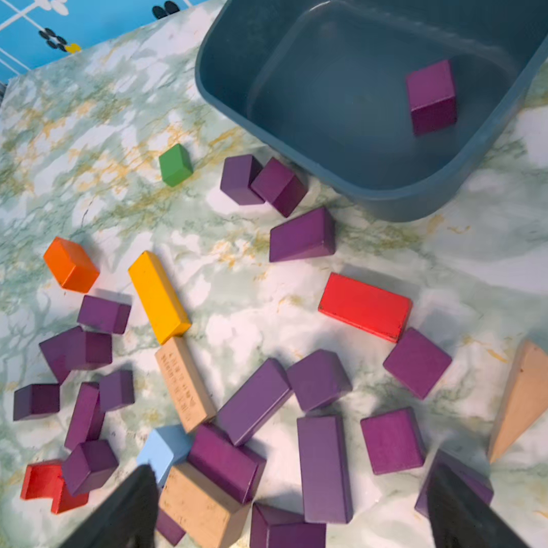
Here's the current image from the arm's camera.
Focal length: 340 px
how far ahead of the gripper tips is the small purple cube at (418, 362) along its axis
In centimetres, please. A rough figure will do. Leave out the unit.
10
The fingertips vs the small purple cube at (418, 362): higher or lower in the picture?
Lower
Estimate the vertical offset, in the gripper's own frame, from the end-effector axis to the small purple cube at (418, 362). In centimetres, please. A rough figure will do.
down by 4
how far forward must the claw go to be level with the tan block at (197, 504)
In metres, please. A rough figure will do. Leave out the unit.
0.09
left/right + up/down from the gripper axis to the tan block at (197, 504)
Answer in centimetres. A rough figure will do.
left by 6, then down by 14
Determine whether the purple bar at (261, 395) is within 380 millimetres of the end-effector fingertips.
Yep
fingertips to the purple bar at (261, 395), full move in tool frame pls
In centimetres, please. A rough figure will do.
left by 2, then down by 9, then forward by 13
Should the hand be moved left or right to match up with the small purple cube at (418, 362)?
right
